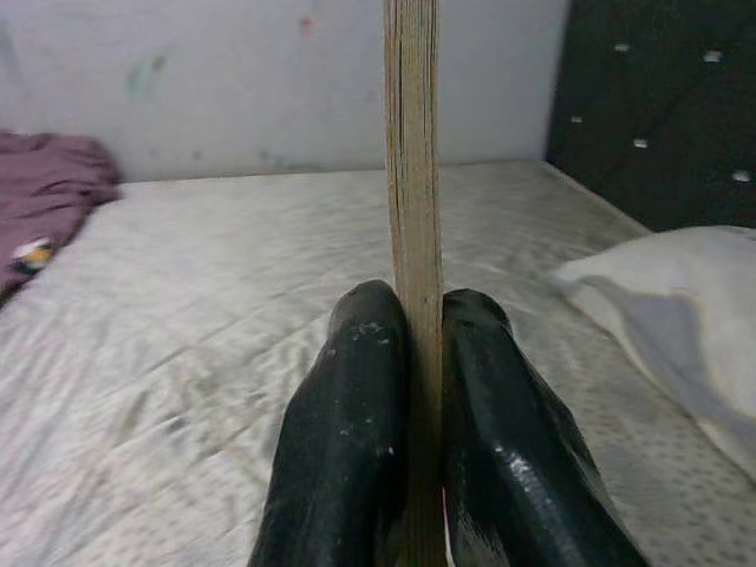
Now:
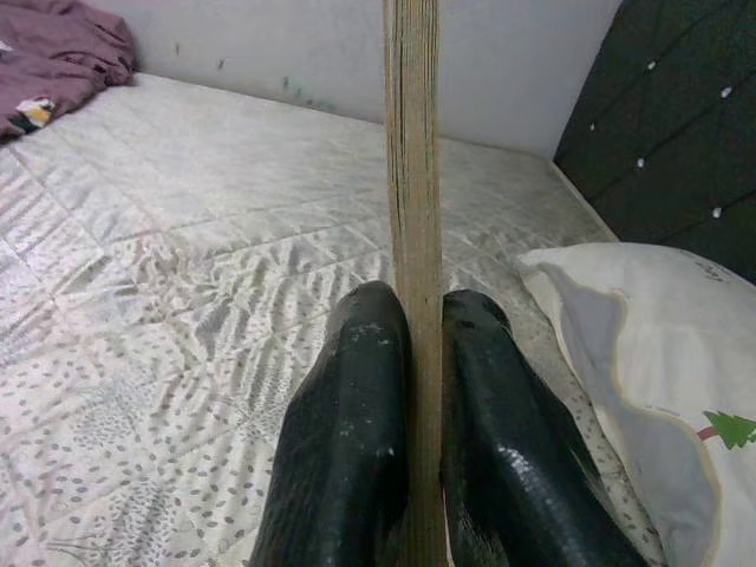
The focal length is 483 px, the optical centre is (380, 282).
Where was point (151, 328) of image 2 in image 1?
[213, 462]
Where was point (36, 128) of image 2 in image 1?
[38, 270]
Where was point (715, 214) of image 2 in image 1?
[739, 178]
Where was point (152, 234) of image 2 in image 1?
[184, 352]
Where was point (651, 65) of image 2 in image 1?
[620, 47]
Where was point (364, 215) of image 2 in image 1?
[383, 270]
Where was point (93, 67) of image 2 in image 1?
[78, 192]
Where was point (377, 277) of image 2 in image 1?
hidden
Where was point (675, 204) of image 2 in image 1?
[692, 178]
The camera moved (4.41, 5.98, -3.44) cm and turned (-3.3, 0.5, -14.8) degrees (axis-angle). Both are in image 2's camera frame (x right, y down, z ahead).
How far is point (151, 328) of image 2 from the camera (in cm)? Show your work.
Same point in image 1: (213, 462)
Lens distortion: small
Corrected for the turn = (213, 462) rotated by (3.3, -0.5, 14.8) degrees = (175, 384)
Shift in y = 384 - 328 = 56 px
Pixels from centre = 384 - 282 = 102 px
Depth = (focal length * move down - pixels from centre * move ahead) / shift = (483 * 5.98 - 102 * (-3.44)) / 56 = (2888.34 - (-350.88)) / 56 = 3239.22 / 56 = 57.8 cm
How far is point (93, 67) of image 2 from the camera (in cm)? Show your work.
Same point in image 1: (78, 192)
Lens distortion: small
Corrected for the turn = (78, 192) rotated by (3.3, -0.5, 14.8) degrees = (104, 86)
Shift in y = 86 - 67 = 19 px
Pixels from centre = 86 - 282 = -196 px
Depth = (focal length * move down - pixels from centre * move ahead) / shift = (483 * 5.98 - (-196) * (-3.44)) / 19 = (2888.34 - 674.24) / 19 = 2214.1 / 19 = 116.5 cm
